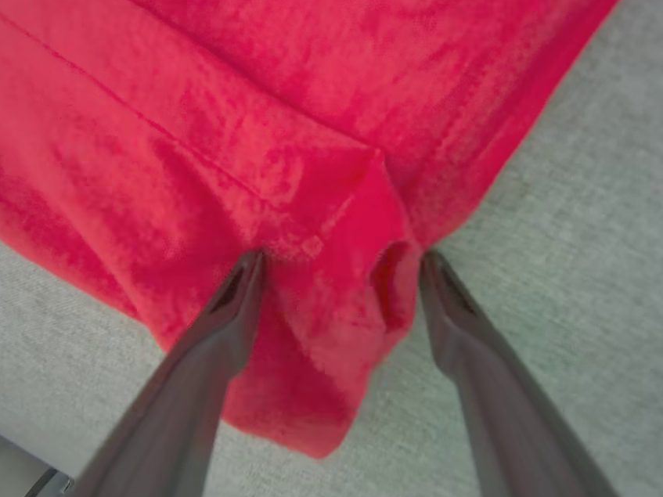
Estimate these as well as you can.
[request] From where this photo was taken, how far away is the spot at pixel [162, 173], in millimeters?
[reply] Its depth is about 97 mm.
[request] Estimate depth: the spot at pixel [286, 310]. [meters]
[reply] Looks like 0.104 m.
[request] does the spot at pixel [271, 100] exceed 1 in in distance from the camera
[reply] Yep
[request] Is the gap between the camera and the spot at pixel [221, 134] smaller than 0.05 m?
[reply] Nope
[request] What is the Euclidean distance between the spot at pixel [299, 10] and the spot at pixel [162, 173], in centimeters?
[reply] That's roughly 5.1 cm.
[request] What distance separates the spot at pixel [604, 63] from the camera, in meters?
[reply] It's 0.076 m away.
